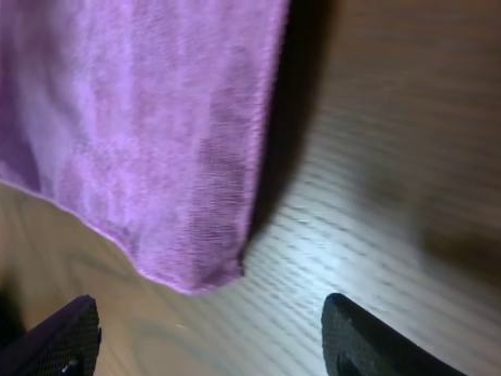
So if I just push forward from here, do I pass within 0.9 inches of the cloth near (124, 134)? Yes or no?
no

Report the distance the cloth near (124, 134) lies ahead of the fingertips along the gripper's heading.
Still 12.7 centimetres.

